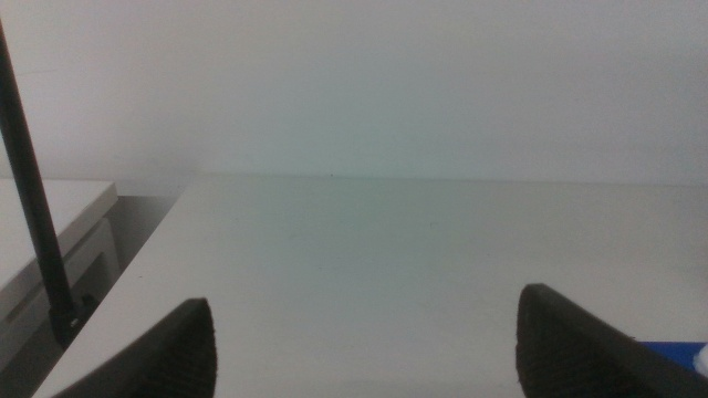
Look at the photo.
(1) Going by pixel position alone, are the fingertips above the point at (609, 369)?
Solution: yes
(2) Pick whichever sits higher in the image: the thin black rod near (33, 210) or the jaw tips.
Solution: the thin black rod near (33, 210)
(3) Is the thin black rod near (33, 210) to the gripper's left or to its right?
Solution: left
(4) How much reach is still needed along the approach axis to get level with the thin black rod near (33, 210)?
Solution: around 0.300 metres
